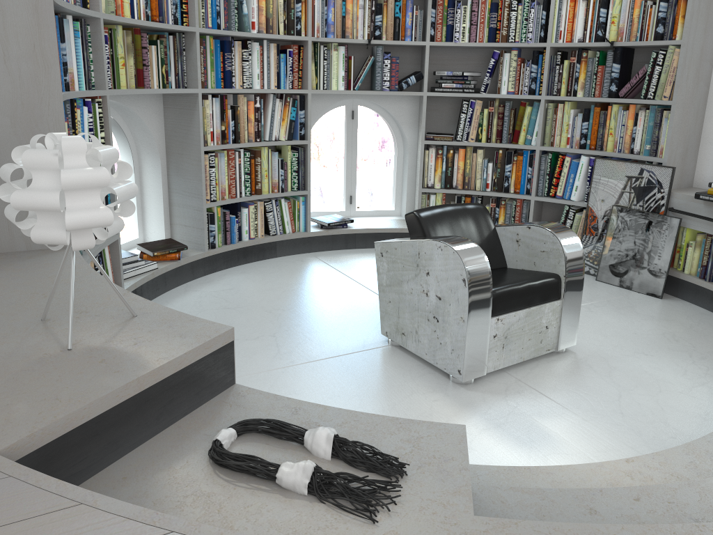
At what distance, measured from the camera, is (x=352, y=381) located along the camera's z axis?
2899mm

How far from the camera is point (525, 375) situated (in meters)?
3.00

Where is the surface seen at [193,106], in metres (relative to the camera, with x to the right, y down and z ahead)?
(-1.08, -0.94, 4.10)

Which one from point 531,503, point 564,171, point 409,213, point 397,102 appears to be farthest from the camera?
point 397,102

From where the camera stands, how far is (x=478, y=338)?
283cm

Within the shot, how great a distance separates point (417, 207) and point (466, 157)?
57 cm

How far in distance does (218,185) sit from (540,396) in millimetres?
2649

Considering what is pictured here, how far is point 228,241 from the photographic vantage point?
14.8 feet

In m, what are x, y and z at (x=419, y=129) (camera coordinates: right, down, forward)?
(0.53, -0.99, 5.16)

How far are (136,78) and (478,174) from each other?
2.69 meters

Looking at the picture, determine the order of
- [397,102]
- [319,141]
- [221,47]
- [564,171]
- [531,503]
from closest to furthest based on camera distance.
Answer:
[531,503]
[221,47]
[564,171]
[397,102]
[319,141]

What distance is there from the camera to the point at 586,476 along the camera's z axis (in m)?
1.95

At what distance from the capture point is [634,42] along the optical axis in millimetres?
4199

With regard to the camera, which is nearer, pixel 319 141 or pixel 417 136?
pixel 417 136

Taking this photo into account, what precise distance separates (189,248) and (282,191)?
834 mm

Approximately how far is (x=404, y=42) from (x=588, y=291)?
2.31m

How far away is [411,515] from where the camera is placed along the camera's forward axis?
1248 mm

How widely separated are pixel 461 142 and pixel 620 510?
3.74 metres

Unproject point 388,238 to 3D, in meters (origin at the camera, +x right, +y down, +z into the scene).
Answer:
(0.27, -0.09, 5.19)

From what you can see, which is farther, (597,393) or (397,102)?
(397,102)

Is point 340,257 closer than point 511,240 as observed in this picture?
No

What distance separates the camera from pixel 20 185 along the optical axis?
1.63 metres

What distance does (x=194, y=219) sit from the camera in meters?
4.32
